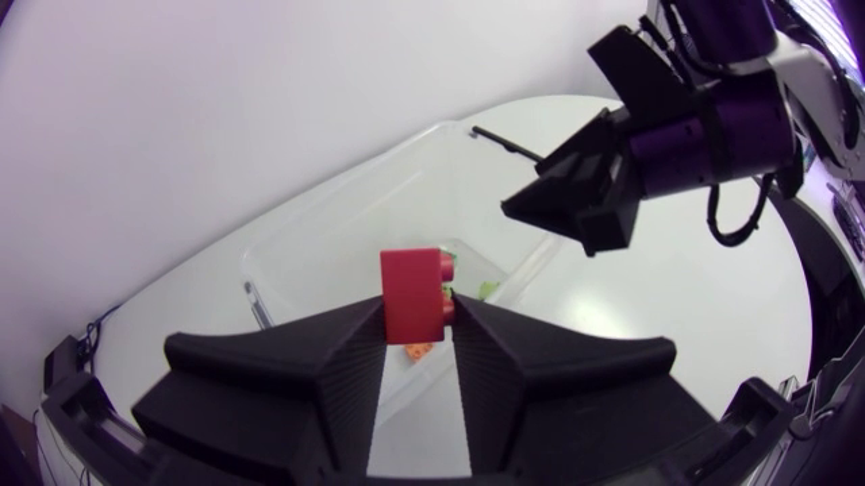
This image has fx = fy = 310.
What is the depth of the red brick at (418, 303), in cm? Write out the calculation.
Physical span ≈ 3.3 cm
Opposite edges: (416, 249), (420, 345)
Span in the image = √((420 - 416)² + (345 - 249)²) = 96 px
Depth = focal length · physical span / span in the image = 310 · 3.3 / 96 = 10.7 cm
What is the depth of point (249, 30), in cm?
33.2
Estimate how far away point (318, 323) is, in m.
0.068
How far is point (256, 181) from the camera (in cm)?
49.7
